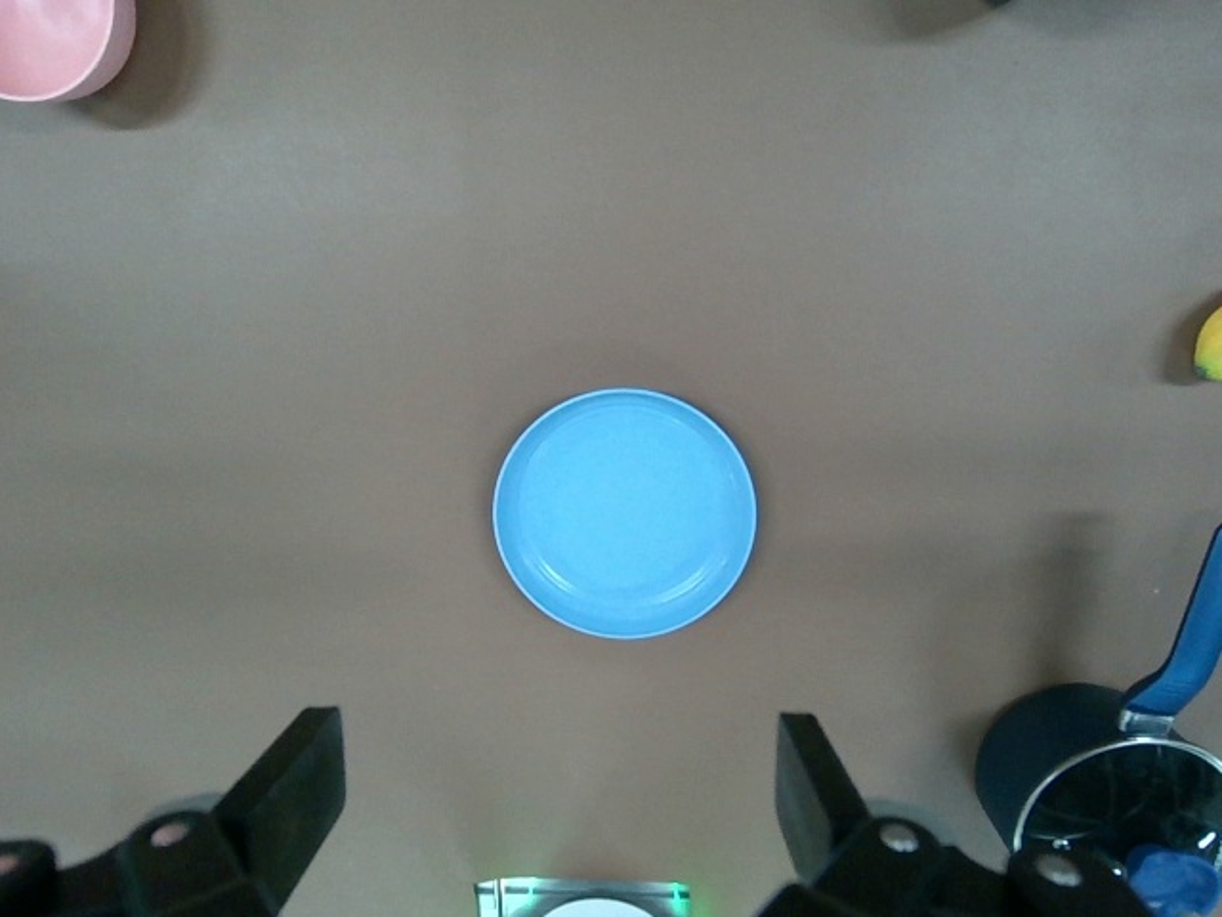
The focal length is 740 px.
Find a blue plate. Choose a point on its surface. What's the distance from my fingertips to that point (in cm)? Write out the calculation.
Where the fingertips would meet: pixel (567, 730), depth ≈ 16.4 cm
Blue plate: pixel (625, 512), depth ≈ 58.1 cm
Ahead = object depth - fingertip depth = 58.1 - 16.4 = 41.7 cm
Right of the fingertips ≈ 1.8 cm
Down from the fingertips ≈ -1.9 cm
Total distance = sqrt(ahead^2 + right^2 + down^2) = sqrt(41.7^2 + 1.8^2 + (-1.9)^2) = 41.8 cm
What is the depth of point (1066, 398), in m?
0.55
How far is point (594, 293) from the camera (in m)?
0.54
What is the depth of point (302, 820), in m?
0.13
